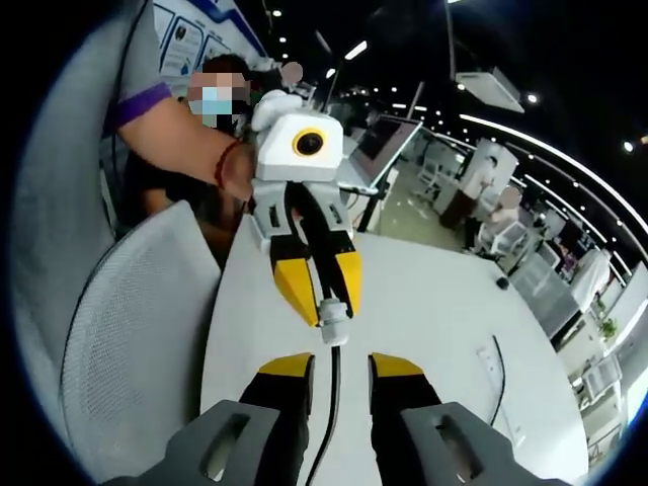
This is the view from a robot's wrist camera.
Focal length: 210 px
- the surface at (194, 391) further from lens than the surface at (490, 125)
Return a boolean.
- False
- What's the depth to the surface at (174, 383)? Measure in centimeters. A rough figure will do.
- Approximately 19 cm.
- Distance of the surface at (497, 152) from the lens? Measure in centimeters. A rough figure will do.
- Approximately 325 cm.
- From the camera, how far is the surface at (513, 193)? Measure in centimeters. A rough figure will do.
- Approximately 206 cm.
